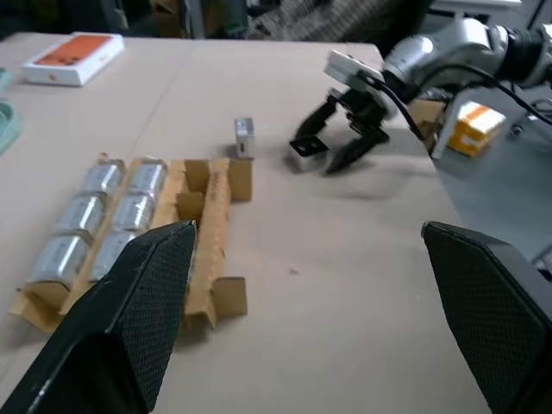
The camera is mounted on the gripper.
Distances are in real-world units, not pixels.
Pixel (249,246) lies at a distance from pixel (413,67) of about 28 cm.
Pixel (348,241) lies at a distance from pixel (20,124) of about 46 cm.
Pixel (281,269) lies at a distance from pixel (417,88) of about 27 cm.
